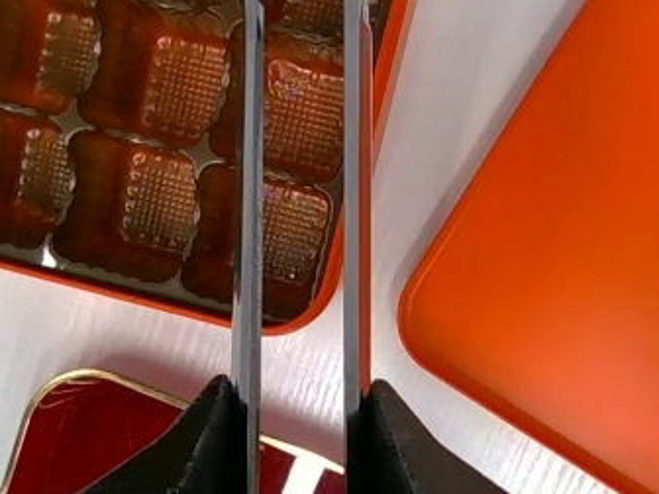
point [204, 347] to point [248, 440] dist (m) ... 0.163
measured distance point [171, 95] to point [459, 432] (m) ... 0.163
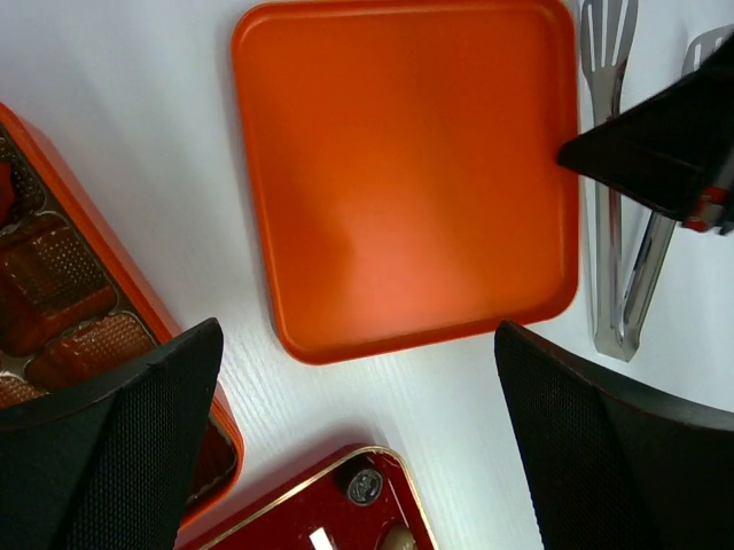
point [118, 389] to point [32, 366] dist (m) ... 0.107
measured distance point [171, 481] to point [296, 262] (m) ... 0.150
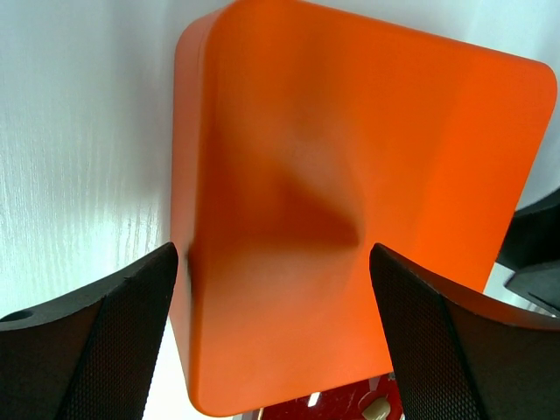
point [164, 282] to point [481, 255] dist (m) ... 0.174
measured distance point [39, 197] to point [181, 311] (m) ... 0.083
